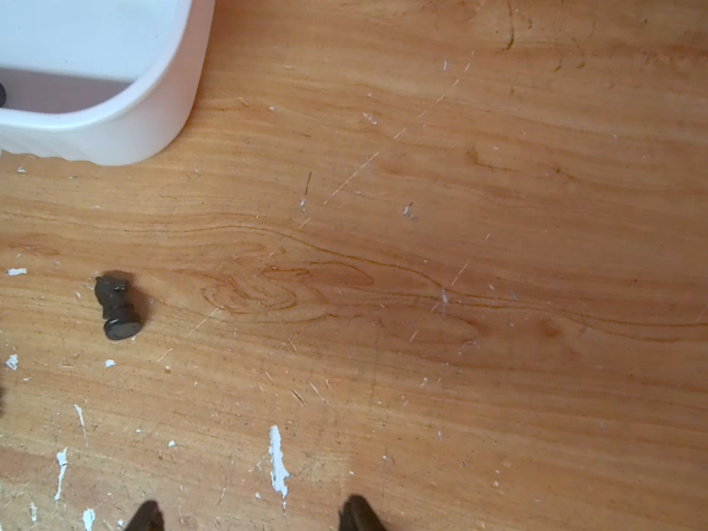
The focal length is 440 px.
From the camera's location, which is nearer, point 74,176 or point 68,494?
point 68,494

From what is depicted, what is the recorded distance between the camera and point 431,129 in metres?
0.240

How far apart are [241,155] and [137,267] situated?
77 millimetres

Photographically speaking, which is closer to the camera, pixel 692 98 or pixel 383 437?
pixel 383 437

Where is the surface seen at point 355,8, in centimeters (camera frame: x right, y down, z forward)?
(-0.1, -13.1, 24.9)

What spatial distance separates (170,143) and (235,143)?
0.035 meters

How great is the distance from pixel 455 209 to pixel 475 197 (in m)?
0.011

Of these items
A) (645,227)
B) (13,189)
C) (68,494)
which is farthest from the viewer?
(645,227)

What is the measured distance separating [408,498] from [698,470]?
0.398ft

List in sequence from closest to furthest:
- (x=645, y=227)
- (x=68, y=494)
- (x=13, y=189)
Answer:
(x=68, y=494) → (x=13, y=189) → (x=645, y=227)

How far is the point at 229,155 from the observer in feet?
0.734

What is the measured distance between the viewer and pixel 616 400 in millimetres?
224

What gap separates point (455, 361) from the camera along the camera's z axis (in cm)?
21.8

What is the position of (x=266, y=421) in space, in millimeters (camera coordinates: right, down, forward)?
(-42, 68, 200)

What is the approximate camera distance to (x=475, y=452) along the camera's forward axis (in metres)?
0.211

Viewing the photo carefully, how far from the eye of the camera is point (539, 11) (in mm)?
262

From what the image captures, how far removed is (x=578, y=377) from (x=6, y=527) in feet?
0.891

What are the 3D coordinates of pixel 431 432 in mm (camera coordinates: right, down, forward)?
(33, 71, 210)

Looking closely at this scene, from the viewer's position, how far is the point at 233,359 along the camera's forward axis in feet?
0.667

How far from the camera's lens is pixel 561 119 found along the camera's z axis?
0.820ft

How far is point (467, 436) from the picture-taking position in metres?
0.212

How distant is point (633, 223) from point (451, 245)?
0.084 metres

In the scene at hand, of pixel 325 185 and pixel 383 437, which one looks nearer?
pixel 383 437
